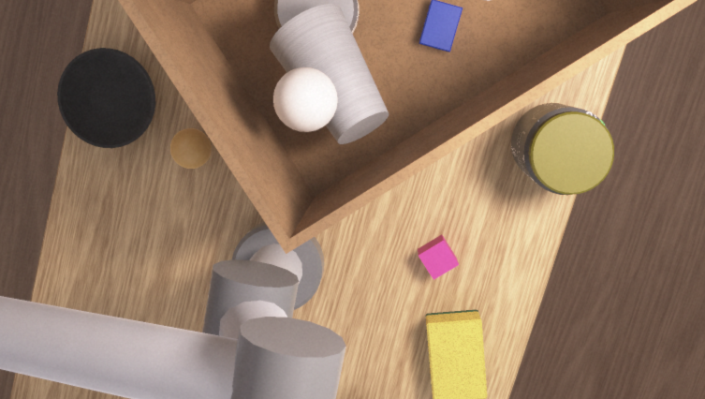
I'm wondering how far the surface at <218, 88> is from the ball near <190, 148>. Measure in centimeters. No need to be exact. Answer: About 11 centimetres.
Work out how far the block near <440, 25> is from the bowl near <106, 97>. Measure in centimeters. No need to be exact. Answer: About 36 centimetres.
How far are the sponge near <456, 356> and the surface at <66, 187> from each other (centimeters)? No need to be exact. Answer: About 47 centimetres.
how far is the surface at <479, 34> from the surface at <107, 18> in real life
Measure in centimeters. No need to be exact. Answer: About 39 centimetres.
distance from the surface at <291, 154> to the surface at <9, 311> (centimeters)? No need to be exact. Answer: About 34 centimetres.
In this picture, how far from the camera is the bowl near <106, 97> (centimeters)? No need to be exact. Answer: About 87 centimetres.
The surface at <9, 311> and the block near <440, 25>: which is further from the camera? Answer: The block near <440, 25>.
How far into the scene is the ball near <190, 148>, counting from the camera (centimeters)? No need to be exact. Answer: About 84 centimetres.
